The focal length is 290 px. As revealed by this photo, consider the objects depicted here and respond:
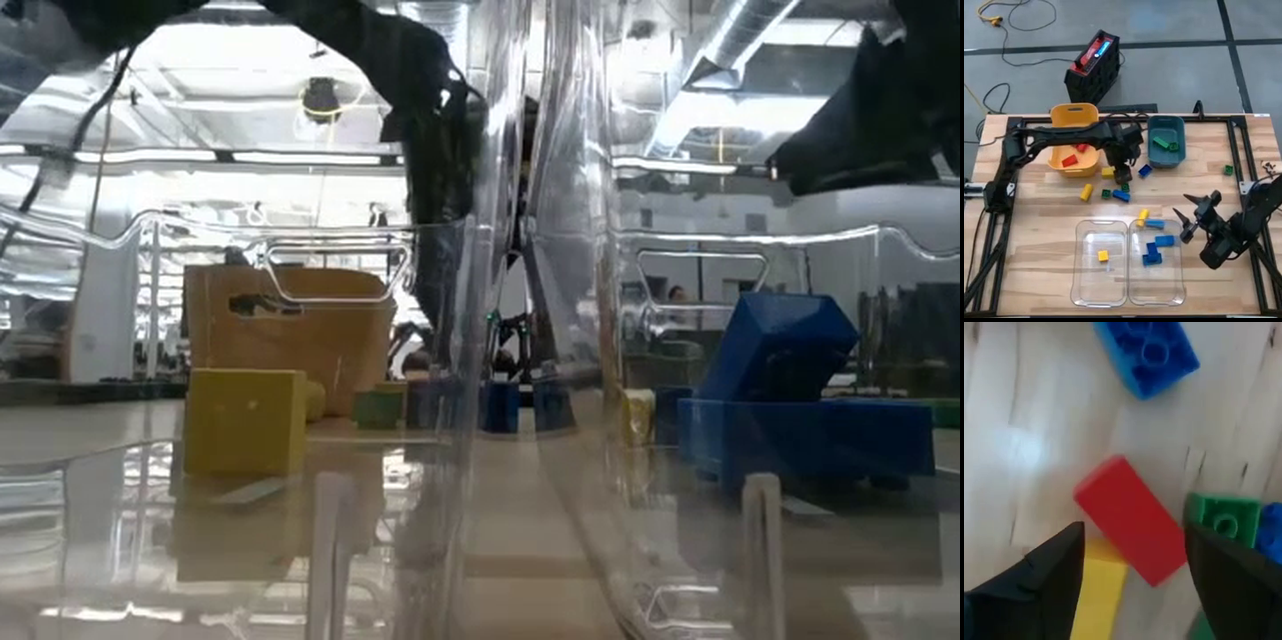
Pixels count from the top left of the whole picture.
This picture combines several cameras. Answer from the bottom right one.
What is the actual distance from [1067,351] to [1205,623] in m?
0.181

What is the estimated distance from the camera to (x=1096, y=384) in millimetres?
152

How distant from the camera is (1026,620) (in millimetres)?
51

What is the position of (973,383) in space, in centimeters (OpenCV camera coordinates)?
(-7.6, -5.0, 14.2)

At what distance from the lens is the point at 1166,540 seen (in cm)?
13.8

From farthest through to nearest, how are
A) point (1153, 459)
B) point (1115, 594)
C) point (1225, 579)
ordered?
1. point (1153, 459)
2. point (1115, 594)
3. point (1225, 579)

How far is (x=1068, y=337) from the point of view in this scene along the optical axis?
146 mm

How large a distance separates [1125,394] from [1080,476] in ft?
0.167

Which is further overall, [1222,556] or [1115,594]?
[1115,594]

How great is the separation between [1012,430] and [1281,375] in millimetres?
155

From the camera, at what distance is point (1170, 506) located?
16.9 centimetres

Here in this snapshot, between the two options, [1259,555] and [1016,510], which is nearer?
[1259,555]

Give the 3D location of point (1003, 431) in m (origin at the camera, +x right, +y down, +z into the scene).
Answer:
(-0.063, -0.026, 0.148)

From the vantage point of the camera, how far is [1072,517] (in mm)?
160

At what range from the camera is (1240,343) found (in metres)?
0.162

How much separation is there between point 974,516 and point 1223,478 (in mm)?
143

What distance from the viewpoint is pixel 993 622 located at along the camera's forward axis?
3.9cm

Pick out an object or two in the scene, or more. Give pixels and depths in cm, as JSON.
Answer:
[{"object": "red block", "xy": [1130, 520], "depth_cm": 13.4}]
